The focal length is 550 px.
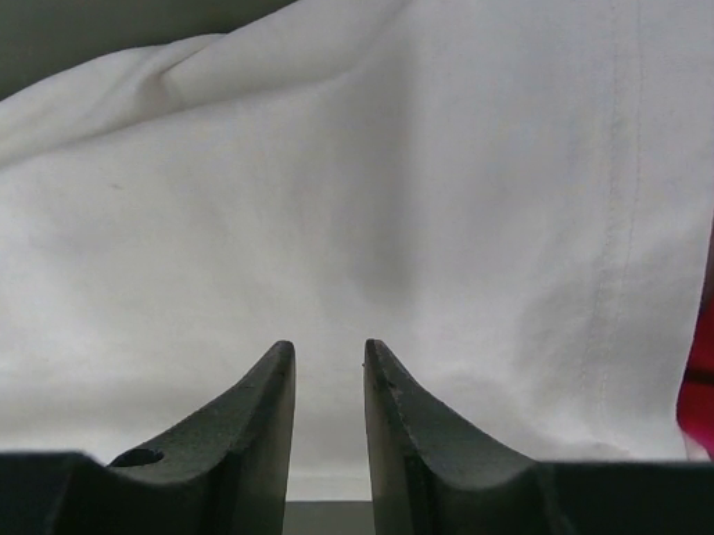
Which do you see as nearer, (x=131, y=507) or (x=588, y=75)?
(x=131, y=507)

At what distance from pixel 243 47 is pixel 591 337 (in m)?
0.14

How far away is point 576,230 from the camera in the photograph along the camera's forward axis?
0.517 ft

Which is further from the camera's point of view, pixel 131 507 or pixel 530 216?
pixel 530 216

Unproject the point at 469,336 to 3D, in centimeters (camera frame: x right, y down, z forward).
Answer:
(3.7, 2.3, 18.0)

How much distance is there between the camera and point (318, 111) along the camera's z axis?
161 millimetres

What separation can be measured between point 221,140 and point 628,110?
4.51 inches

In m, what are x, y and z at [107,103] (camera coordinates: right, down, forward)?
(-0.079, -0.052, 0.170)

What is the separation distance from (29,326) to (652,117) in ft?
0.70

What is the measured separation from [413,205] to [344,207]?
0.070 ft

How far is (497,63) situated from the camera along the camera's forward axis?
5.76 inches

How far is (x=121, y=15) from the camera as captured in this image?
0.571 feet

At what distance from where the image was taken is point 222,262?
17.9cm

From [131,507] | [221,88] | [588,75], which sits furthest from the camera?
[221,88]

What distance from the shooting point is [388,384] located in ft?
0.35

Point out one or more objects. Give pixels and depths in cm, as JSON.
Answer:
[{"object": "white t-shirt", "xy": [384, 190], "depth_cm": 16.6}]

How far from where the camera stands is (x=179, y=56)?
6.61 inches

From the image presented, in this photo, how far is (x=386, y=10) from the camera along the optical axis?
0.15 m
